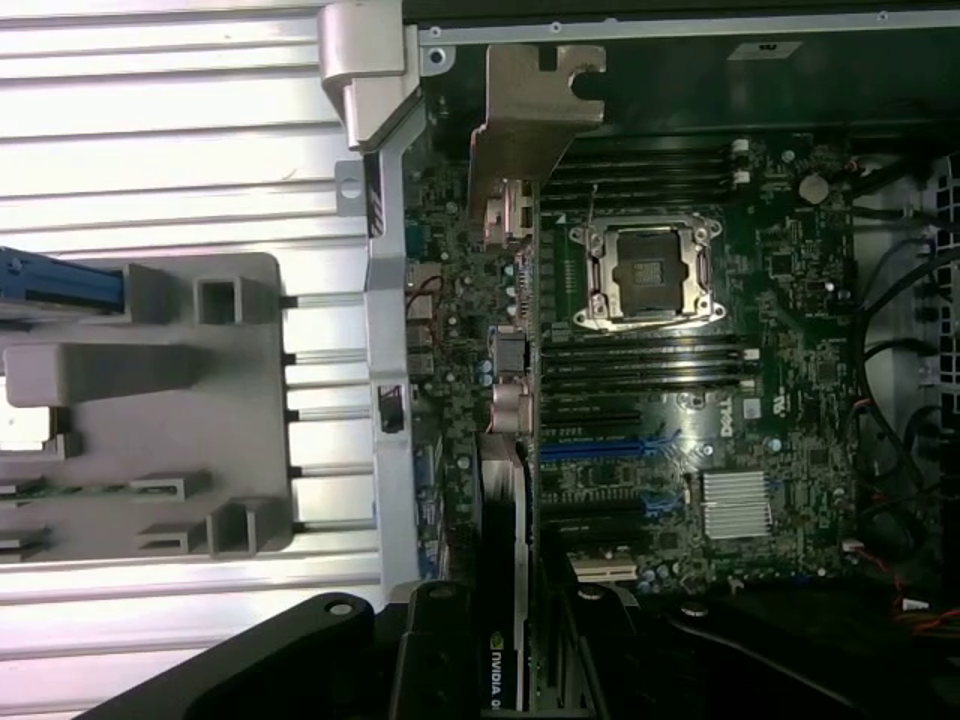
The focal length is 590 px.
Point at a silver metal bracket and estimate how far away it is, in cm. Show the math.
Location: (368, 51)
Opposite edges: (322, 78), (419, 72)
Span in pixels = sqrt((419 - 322)^2 + (78 - 72)^2) = 97 px
Actual span ≈ 4.1 cm
Distance from the camera = focal length * actual span / span in pixels = 590 * 4.1 / 97 = 24.9 cm
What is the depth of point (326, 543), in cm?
41.9
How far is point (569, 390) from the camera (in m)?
0.396
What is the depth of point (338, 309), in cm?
41.3
